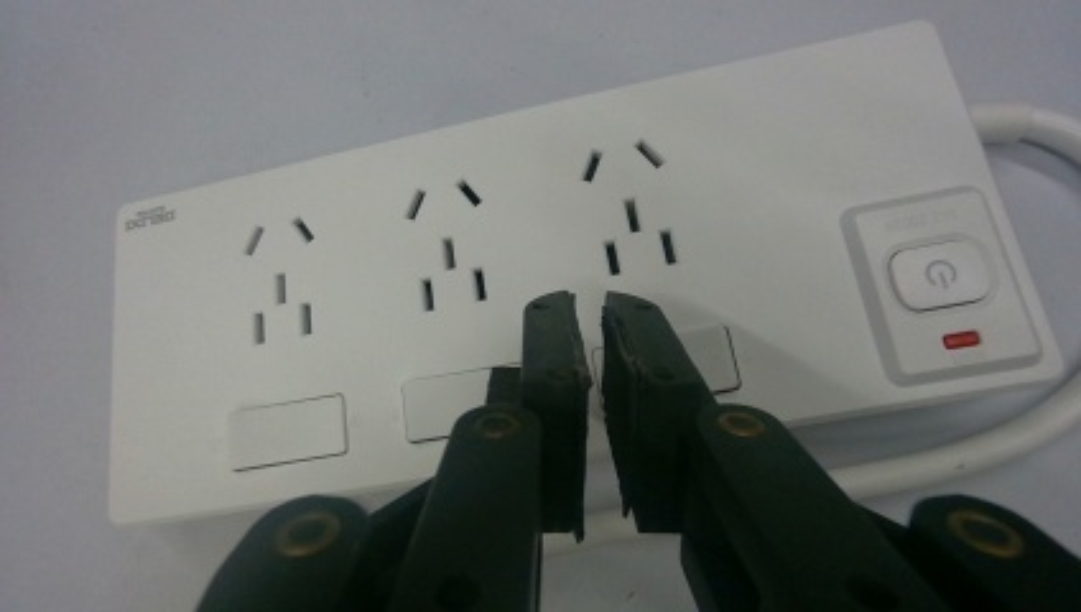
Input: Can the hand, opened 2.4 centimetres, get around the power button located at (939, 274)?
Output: yes
